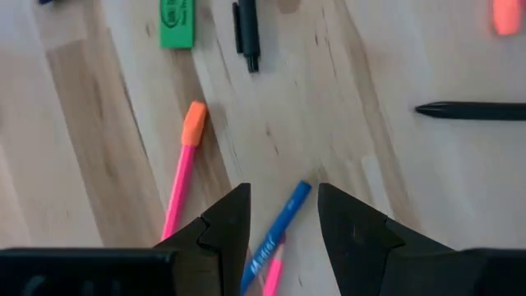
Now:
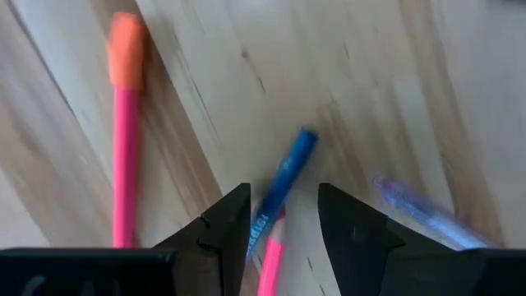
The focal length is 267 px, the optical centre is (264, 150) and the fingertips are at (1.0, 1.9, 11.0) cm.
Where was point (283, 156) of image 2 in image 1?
[288, 200]
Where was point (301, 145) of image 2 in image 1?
[300, 192]
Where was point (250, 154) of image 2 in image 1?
[265, 197]
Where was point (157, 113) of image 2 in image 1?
[205, 164]
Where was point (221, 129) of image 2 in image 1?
[247, 179]
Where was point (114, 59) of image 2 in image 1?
[186, 129]
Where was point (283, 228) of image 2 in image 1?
[283, 251]
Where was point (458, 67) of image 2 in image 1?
[401, 152]
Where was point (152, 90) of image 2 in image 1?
[204, 148]
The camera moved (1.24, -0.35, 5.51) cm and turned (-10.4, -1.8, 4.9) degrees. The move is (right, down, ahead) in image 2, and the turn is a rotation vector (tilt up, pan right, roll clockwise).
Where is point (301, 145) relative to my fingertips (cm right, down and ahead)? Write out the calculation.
Match in image 1: (300, 192)
Lens distortion: small
With the camera's turn undone = (300, 192) rotated by (10.4, 1.8, -4.9) degrees = (310, 140)
Disparity in x = 310 − 301 = 9 px, too small to triangulate
Estimated depth ≈ 10.5 cm
Right of the camera = (x − centre x) × depth / focal length = (301 − 264) × 10.5 / 267 = 1.5 cm
Down from the camera = (y − centre y) × depth / focal length = (145 − 150) × 10.5 / 267 = -0.2 cm
From the fingertips = (right, down, depth) − fingertips = (1.5, -0.2, 10.5) − (1.0, 1.9, 11.0) = (0.5, -2.1, -0.5) cm
Between the fingers? no
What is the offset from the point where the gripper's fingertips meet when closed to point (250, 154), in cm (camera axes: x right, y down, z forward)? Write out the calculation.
Match in image 1: (265, 197)
Lens distortion: small
With the camera's turn undone = (265, 197) rotated by (10.4, 1.8, -4.9) degrees = (275, 148)
Disparity in x = 275 − 250 = 25 px
Pixels from centre = 275 − 264 = 11 px
Depth = (focal length × move right − pixels from centre × move ahead) / disparity = (267 × 1.24 − 11 × 5.51) / 25 = (331.08 − 60.61) / 25 = 270.47 / 25 = 10.8 cm
Right of the camera = (x − centre x) × depth / focal length = (250 − 264) × 10.8 / 267 = -0.6 cm
Down from the camera = (y − centre y) × depth / focal length = (154 − 150) × 10.8 / 267 = 0.2 cm
From the fingertips = (right, down, depth) − fingertips = (-0.6, 0.2, 10.8) − (1.0, 1.9, 11.0) = (-1.6, -1.7, -0.2) cm
Between the fingers? maybe
